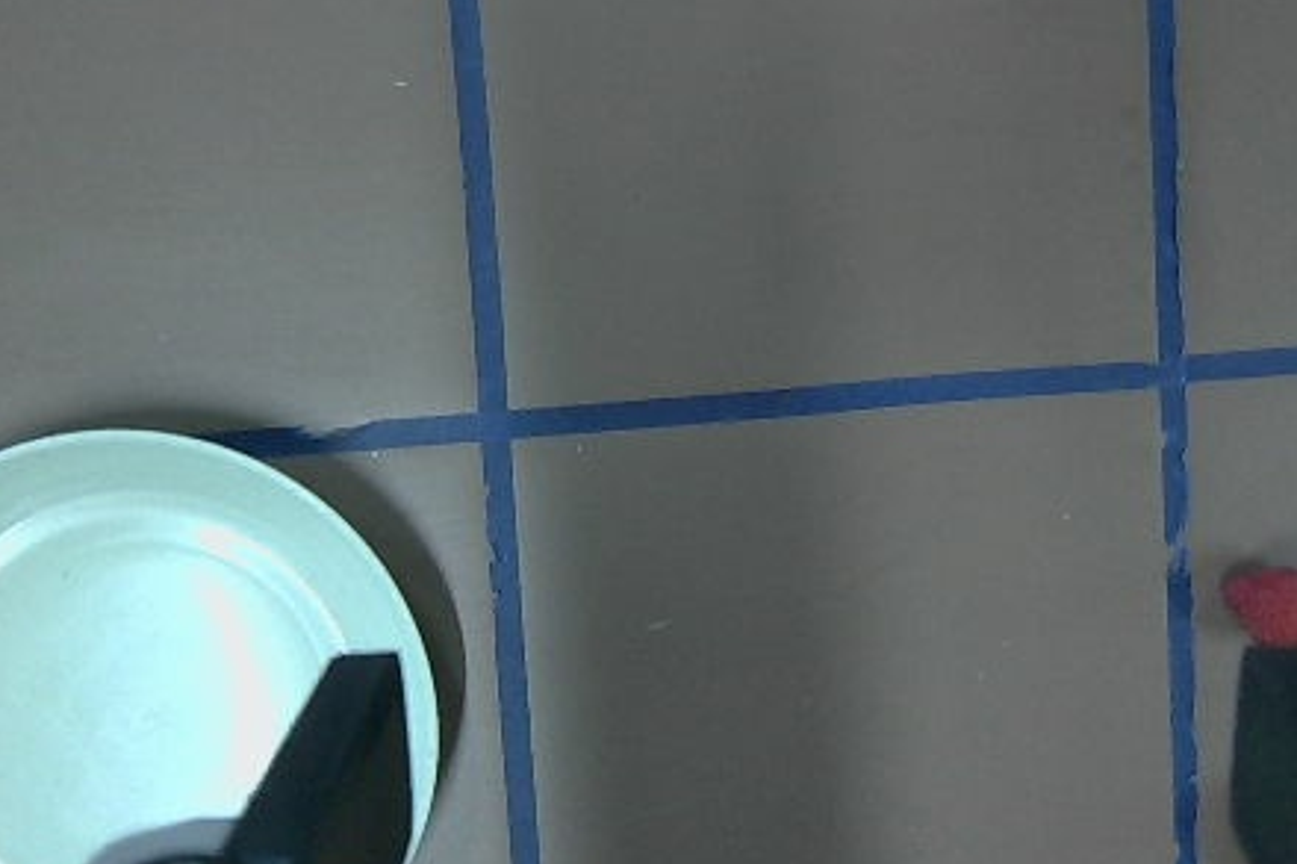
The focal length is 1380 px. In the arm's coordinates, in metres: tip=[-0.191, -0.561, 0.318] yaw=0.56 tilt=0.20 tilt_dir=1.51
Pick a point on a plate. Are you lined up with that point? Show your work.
Plate: pixel (69, 656)
Spot straight below the gripper: (666, 423)
Error right in the picture ≈ -0.199 m
Error up in the picture ≈ -0.072 m
Picture right, in the arm's axes = (cos(yaw), sin(yaw)) = (cos(0.56), sin(0.56)) = (0.847, 0.531)
Picture up, in the arm's axes = (-sin(yaw), cos(yaw)) = (-0.531, 0.847)
Move = error right × picture right + error up × picture up = -0.199 × (0.847, 0.531) + (-0.072) × (-0.531, 0.847) = (-0.130, -0.167) m
Target = tip + move = (-0.191, -0.561) + (-0.130, -0.167) = (-0.321, -0.728) m
Length of the move = √((-0.130)² + (-0.167)²) = 0.212 m
Lined up (within 0.02 m)? 0.212 ≥ 0.02, so no
